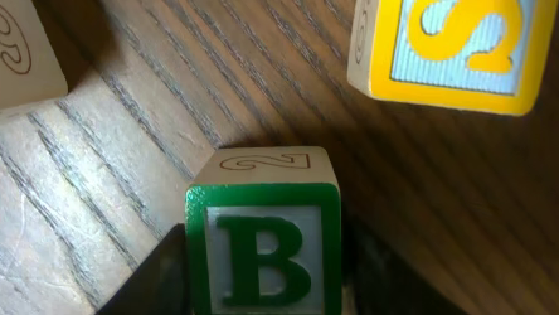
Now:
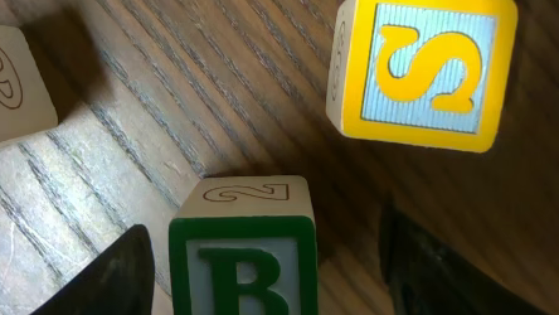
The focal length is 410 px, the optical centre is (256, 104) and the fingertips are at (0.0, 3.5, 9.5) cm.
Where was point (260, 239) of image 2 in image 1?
[281, 208]
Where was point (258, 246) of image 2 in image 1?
[279, 214]
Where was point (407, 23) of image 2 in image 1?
out of view
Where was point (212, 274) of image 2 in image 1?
[231, 243]
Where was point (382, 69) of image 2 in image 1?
[413, 26]
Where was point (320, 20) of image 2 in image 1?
out of view
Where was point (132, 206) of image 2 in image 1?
[145, 177]
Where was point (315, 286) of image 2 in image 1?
[338, 257]
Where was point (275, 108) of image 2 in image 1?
[293, 76]
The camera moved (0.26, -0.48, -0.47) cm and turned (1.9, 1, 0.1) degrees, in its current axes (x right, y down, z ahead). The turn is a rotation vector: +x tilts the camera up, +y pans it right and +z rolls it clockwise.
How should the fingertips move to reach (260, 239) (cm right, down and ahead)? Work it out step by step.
Match in image 1: (281, 208)
Lens distortion: small
With the camera's turn undone = (281, 208) rotated by (-1.9, -1, -0.1) degrees = (274, 222)
Parallax in y = 222 − 239 = -17 px
Pixels from centre = 222 − 104 = 118 px
Depth = (focal length × move down − pixels from centre × move ahead) ÷ parallax = (410 × (-0.48) − 118 × (-0.47)) ÷ (-17) = (-196.8 − (-55.46)) ÷ (-17) = -141.34 ÷ (-17) = 8.3 cm
Right of the camera = (x − centre x) × depth ÷ focal length = (260 − 256) × 8.3 ÷ 410 = 0.1 cm
Down from the camera = (y − centre y) × depth ÷ focal length = (239 − 104) × 8.3 ÷ 410 = 2.7 cm
Offset = (right, down, depth) − fingertips = (0.1, 2.7, 8.3) − (0.0, 3.5, 9.5) = (0.1, -0.8, -1.2) cm
Between the fingers? maybe
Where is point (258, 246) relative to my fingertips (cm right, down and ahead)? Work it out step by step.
Match in image 1: (279, 214)
Lens distortion: small
With the camera's turn undone = (279, 214) rotated by (-1.9, -1, -0.1) degrees = (272, 229)
Parallax in y = 229 − 246 = -17 px
Pixels from centre = 229 − 104 = 125 px
Depth = (focal length × move down − pixels from centre × move ahead) ÷ parallax = (410 × (-0.48) − 125 × (-0.47)) ÷ (-17) = (-196.8 − (-58.75)) ÷ (-17) = -138.05 ÷ (-17) = 8.1 cm
Right of the camera = (x − centre x) × depth ÷ focal length = (258 − 256) × 8.1 ÷ 410 = 0.0 cm
Down from the camera = (y − centre y) × depth ÷ focal length = (246 − 104) × 8.1 ÷ 410 = 2.8 cm
Offset = (right, down, depth) − fingertips = (0.0, 2.8, 8.1) − (0.0, 3.5, 9.5) = (0.0, -0.7, -1.4) cm
Between the fingers? maybe
